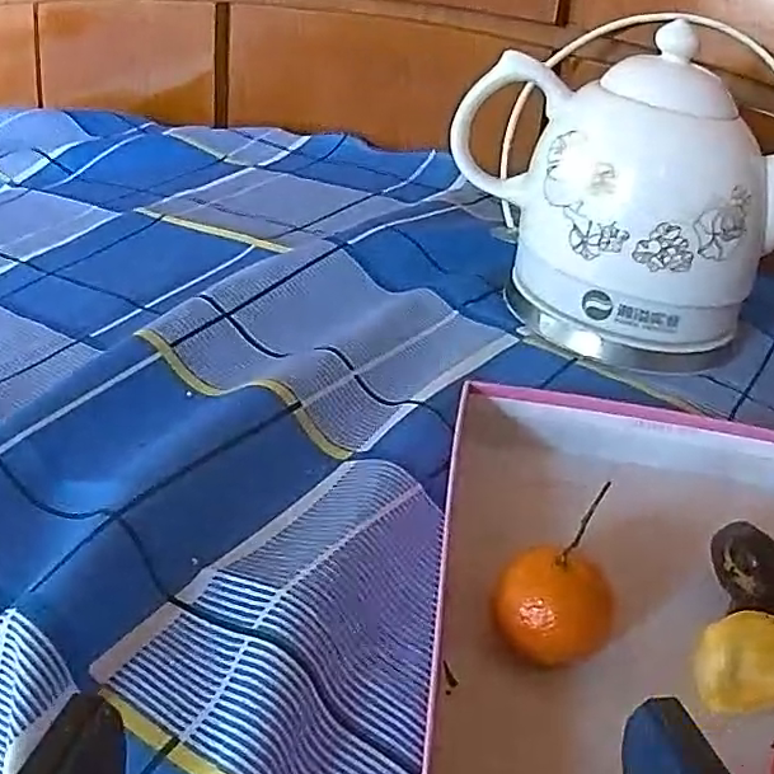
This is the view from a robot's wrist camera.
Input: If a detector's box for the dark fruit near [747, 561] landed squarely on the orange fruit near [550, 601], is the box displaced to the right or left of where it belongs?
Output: left
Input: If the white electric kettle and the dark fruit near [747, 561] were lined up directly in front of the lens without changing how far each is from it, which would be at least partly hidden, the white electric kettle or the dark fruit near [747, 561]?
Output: the white electric kettle
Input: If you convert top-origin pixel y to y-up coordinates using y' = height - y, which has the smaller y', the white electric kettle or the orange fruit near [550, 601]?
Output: the orange fruit
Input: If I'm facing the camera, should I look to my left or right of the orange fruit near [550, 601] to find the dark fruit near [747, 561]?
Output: left
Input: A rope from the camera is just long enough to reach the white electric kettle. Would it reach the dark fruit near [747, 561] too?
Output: yes
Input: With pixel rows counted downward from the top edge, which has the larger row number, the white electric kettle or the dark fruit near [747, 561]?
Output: the dark fruit
